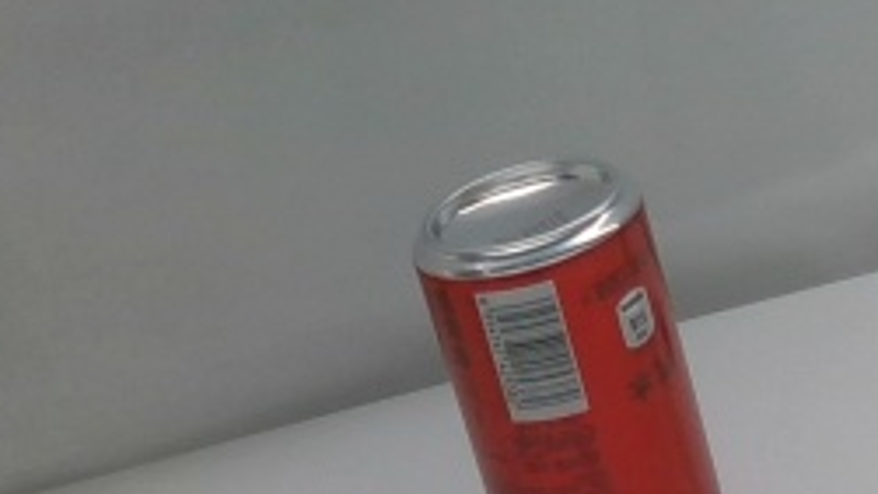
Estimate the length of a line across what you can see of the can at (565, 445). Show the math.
True size ~ 5.2 cm
Opposite edges: (480, 470), (699, 407)
Size in the image = sqrt((699 - 480)**2 + (470 - 407)**2) = 228 px
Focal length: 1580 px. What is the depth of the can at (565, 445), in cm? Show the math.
Depth = focal length * true size / size in the image = 1580 * 5.2 / 228 = 36.0 cm
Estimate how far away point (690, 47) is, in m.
0.601
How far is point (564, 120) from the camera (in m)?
0.603
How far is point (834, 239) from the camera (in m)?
0.629
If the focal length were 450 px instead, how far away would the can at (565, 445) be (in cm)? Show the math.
Depth = focal length * true size / size in the image = 450 * 5.2 / 228 = 10.3 cm
